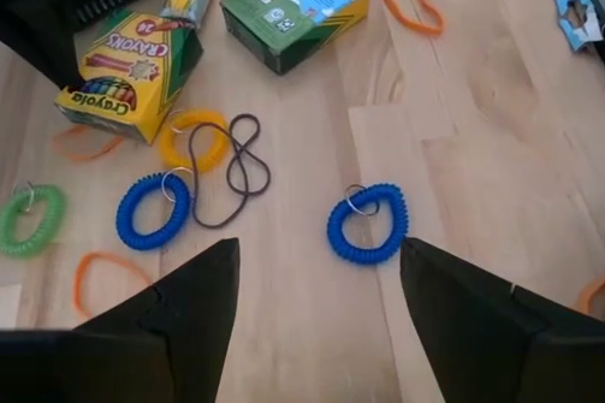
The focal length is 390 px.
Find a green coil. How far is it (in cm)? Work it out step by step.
Pixel: (25, 248)
Opposite edges: (15, 257), (43, 185)
Span in the image = √((43 − 15)² + (257 − 185)²) = 77 px
Actual span ≈ 5.2 cm
Distance from the camera = focal length × actual span ÷ span in the image = 390 × 5.2 ÷ 77 = 26.3 cm
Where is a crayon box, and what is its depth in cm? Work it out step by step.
Pixel: (141, 59)
Opposite edges: (88, 49), (175, 98)
Span in the image = √((175 − 88)² + (98 − 49)²) = 100 px
Actual span ≈ 7.4 cm
Distance from the camera = focal length × actual span ÷ span in the image = 390 × 7.4 ÷ 100 = 28.9 cm
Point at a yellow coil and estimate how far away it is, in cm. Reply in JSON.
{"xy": [189, 118], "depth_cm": 29.3}
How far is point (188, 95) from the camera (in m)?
0.304
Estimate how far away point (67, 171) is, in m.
0.285
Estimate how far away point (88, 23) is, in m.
0.335
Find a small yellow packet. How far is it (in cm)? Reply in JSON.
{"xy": [189, 11], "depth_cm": 30.9}
